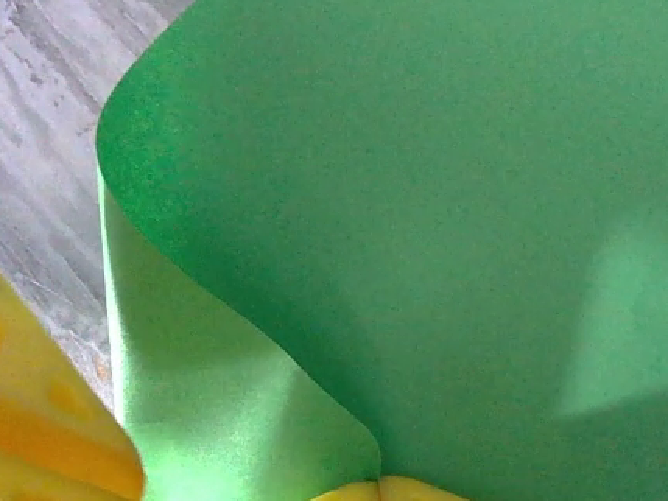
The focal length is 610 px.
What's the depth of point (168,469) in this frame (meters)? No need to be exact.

About 0.10 m.

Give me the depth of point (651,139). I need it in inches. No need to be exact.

Depth: 3 in.

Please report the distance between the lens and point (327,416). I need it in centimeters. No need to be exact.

Roughly 9 cm from the viewpoint.

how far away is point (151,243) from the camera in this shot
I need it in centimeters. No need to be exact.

Roughly 10 cm from the viewpoint.

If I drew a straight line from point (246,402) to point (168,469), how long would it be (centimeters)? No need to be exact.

About 2 cm apart.

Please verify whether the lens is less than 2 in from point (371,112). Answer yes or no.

no

